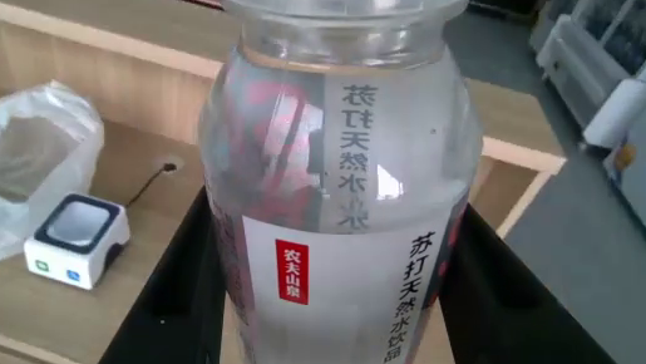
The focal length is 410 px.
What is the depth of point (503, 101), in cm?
61.2
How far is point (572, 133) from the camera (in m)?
2.575
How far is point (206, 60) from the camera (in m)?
0.550
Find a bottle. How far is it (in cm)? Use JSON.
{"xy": [341, 136], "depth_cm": 7.0}
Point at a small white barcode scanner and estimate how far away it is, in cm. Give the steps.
Position in the image: (73, 247)
Edges: (49, 278), (107, 202)
Size in the image = sqrt((107 - 49)^2 + (278 - 202)^2) = 96 px
True size ≈ 12.5 cm
Distance from the camera = focal length * true size / size in the image = 410 * 12.5 / 96 = 53.4 cm
